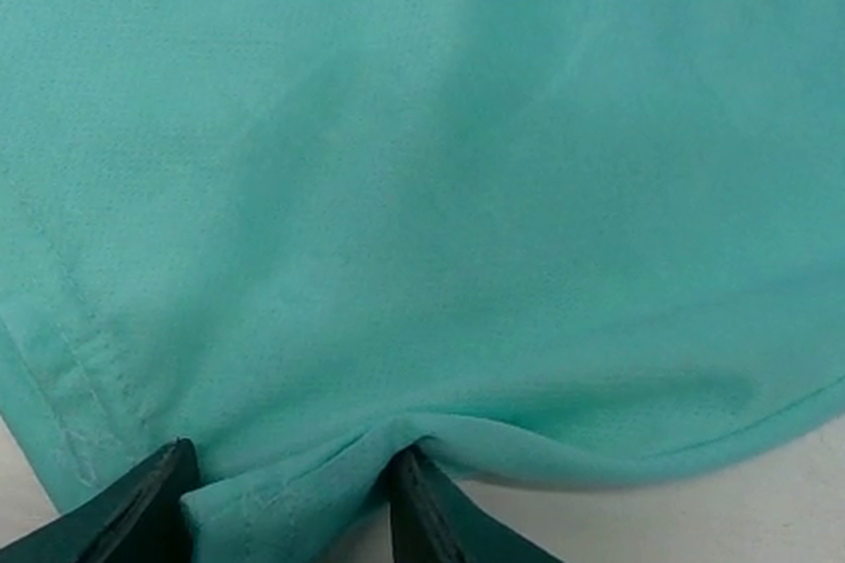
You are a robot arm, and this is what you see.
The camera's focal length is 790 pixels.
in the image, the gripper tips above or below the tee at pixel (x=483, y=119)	Below.
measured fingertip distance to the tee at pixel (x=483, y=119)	7.1 cm.
